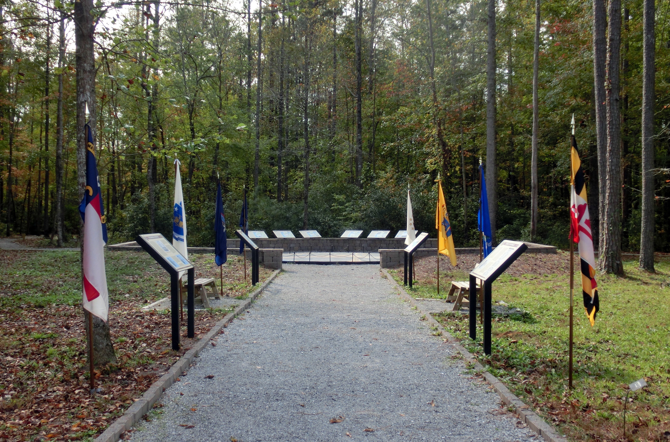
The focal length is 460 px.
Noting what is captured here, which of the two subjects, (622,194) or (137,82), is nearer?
(137,82)

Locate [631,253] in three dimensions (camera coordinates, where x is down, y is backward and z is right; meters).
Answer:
(1.21, -16.92, 10.94)

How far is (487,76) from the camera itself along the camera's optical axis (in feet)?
58.9

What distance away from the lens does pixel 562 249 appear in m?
18.8

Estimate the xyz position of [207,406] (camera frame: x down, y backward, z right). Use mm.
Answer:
(1617, -3988, -1109)

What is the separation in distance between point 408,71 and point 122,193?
20593 millimetres

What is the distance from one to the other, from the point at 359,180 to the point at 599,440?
2033 cm

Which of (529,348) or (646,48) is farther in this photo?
(646,48)

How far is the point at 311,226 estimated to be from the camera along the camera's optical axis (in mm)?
21672

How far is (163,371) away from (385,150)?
24.3 meters

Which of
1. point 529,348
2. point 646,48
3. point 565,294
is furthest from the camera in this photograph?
point 646,48

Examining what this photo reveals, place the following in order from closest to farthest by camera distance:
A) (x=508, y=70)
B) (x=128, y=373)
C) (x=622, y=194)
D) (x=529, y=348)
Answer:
1. (x=128, y=373)
2. (x=529, y=348)
3. (x=622, y=194)
4. (x=508, y=70)

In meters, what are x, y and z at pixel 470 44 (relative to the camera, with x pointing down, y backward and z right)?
(-7.27, -18.89, 5.58)

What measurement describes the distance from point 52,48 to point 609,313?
1858 centimetres

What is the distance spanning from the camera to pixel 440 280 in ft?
37.7

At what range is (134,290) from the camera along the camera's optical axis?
9.67 meters

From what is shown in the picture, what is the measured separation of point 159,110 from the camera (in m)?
21.0

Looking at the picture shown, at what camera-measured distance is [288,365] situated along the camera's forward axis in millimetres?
5133

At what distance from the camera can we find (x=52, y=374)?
4.61 metres

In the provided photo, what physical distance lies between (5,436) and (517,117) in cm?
2199

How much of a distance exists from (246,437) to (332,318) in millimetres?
4259

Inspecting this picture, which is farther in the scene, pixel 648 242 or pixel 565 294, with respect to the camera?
pixel 648 242

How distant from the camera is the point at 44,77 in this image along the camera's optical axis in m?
19.7
